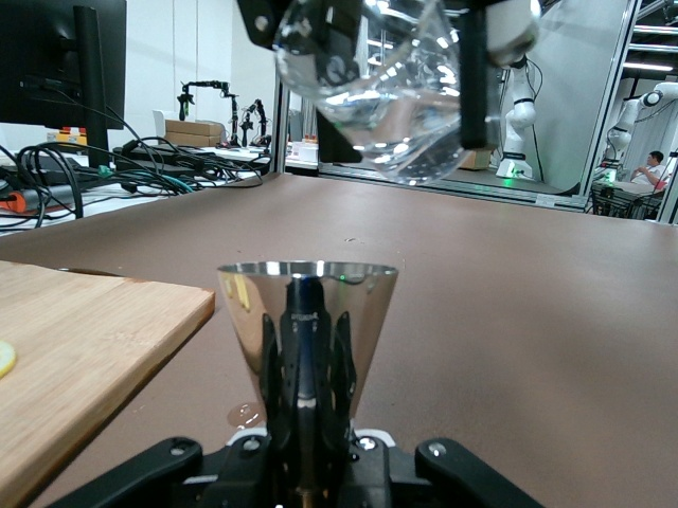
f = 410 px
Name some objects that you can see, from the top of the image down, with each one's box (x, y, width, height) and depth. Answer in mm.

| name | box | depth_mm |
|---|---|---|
| black computer monitor | [0, 0, 126, 150] | 821 |
| wooden cutting board | [0, 261, 215, 247] | 235 |
| lemon slice | [0, 341, 17, 37] | 214 |

